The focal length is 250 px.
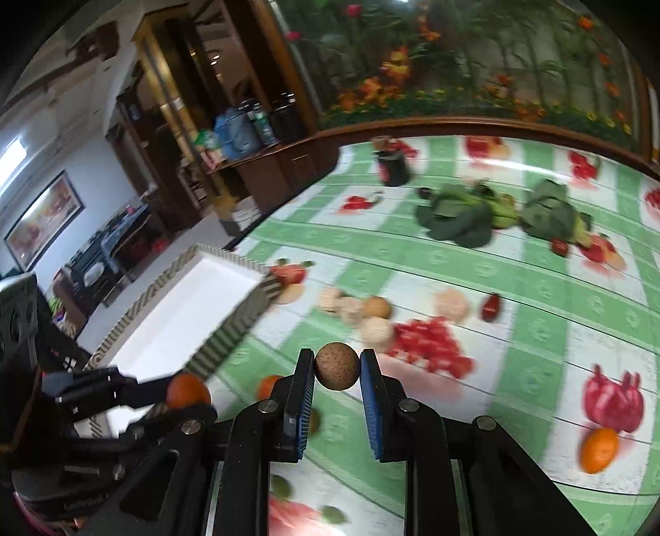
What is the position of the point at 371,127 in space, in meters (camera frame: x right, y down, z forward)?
(0.191, -0.804, 1.029)

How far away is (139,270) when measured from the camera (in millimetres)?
2984

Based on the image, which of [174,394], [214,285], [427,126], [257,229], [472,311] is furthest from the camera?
[427,126]

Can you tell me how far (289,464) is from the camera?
0.16 meters

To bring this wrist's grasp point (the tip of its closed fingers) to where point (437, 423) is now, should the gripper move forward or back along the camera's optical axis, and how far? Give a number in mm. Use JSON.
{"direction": "back", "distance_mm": 61}

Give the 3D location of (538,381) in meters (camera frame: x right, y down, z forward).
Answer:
(0.160, 0.068, 0.140)

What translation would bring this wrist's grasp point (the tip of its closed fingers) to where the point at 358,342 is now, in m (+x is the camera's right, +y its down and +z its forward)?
(0.023, 0.008, 0.097)

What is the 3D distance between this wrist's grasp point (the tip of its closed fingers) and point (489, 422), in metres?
0.08

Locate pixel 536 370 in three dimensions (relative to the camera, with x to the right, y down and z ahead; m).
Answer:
(0.162, 0.061, 0.146)

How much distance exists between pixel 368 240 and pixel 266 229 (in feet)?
0.70

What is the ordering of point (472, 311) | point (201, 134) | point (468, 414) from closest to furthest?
point (468, 414)
point (472, 311)
point (201, 134)

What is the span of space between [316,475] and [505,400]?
0.15m

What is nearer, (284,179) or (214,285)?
(214,285)

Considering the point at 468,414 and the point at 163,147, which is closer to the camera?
the point at 468,414

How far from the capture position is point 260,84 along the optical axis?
109.9 cm

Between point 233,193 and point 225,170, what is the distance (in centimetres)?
22.5

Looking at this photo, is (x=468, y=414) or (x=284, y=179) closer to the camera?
(x=468, y=414)

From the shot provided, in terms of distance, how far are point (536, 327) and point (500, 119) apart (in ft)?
3.50

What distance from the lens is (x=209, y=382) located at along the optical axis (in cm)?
24.3

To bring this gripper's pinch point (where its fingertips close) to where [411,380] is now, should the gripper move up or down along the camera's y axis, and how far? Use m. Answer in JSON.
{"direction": "down", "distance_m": 0.032}

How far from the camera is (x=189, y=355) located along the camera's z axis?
0.28m

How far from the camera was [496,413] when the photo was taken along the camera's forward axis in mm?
141

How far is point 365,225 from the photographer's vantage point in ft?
1.17

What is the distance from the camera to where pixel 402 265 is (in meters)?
0.28

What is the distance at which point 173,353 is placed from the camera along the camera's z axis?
0.937ft

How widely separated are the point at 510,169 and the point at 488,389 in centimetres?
39.4

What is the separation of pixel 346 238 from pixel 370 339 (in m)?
0.18
